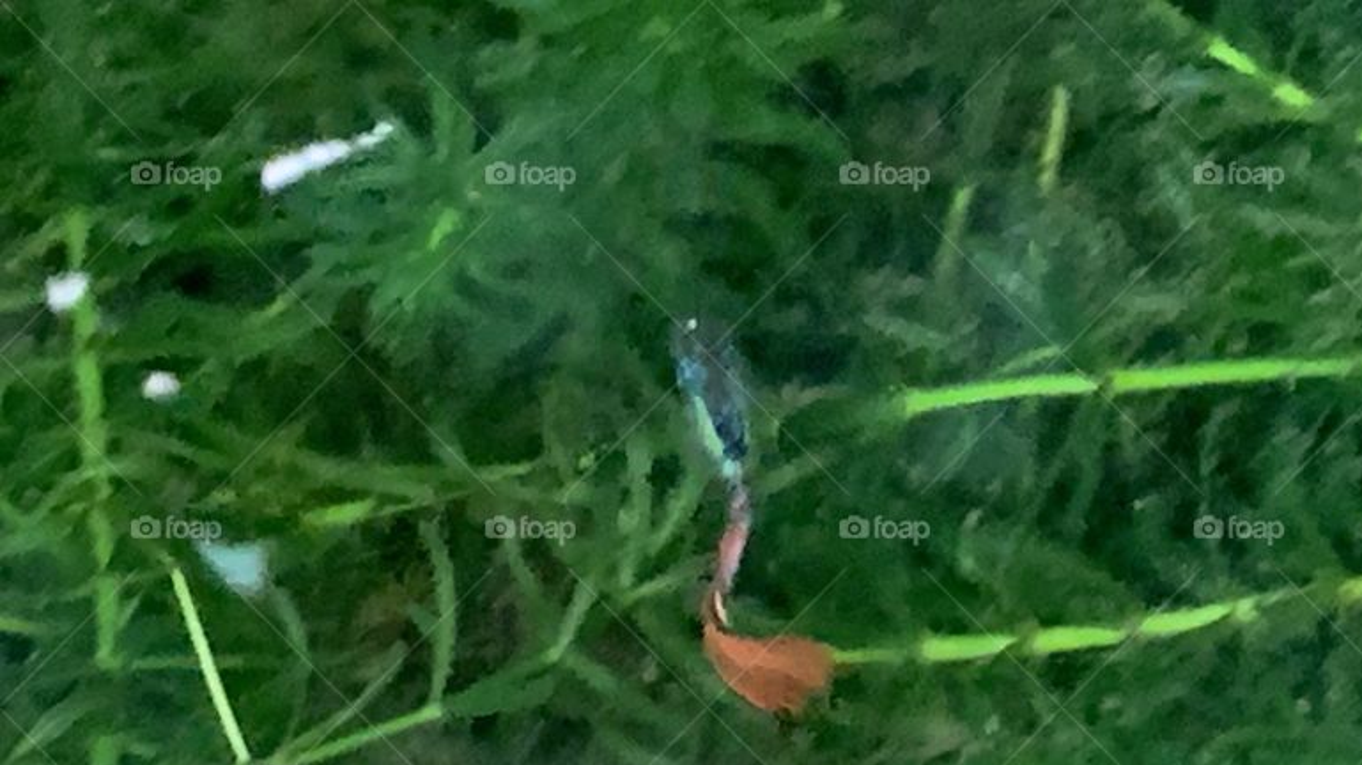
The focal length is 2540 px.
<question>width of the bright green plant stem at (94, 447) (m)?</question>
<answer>0.002 m wide.</answer>
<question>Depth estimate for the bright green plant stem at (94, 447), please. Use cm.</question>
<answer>Maybe 23.1 cm.</answer>
